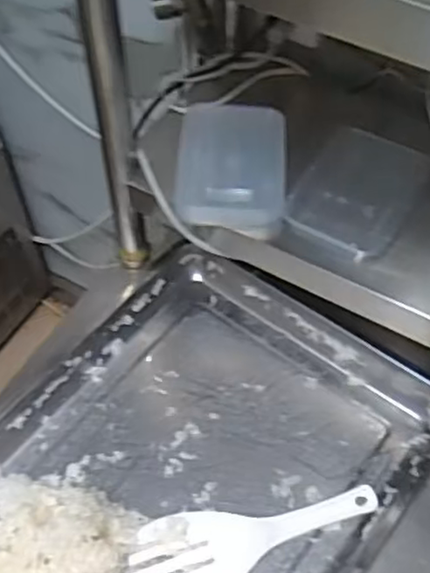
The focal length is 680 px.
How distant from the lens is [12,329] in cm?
174.7

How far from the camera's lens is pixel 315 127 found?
91.5 centimetres

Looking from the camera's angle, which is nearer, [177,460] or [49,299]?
[177,460]

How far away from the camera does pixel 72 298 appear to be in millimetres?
1825

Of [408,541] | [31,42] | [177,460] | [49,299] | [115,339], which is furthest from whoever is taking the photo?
[49,299]

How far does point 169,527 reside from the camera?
0.64 m

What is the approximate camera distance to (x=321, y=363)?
788mm

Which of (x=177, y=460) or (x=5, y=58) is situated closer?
(x=177, y=460)

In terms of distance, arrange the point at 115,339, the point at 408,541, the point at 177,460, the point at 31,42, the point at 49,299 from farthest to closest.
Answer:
1. the point at 49,299
2. the point at 31,42
3. the point at 115,339
4. the point at 177,460
5. the point at 408,541

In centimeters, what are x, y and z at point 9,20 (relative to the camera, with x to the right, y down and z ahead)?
(-35.7, -45.8, 123.9)

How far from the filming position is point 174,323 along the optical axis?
0.82 meters

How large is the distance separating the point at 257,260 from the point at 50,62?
70.3cm

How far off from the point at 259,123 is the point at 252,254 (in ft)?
0.49

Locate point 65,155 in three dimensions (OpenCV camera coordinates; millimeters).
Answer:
(-317, -274, 1484)

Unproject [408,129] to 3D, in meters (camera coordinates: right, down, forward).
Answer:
(0.240, -0.192, 0.862)

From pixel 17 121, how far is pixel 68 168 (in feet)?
0.45

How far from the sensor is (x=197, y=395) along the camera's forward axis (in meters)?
0.75

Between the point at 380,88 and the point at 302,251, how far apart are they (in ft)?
0.89

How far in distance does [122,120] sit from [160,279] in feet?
0.66

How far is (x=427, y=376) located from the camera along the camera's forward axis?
0.73 metres

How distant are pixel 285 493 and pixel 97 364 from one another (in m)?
0.26

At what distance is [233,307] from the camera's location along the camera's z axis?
839mm

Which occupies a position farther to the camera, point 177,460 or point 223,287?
point 223,287
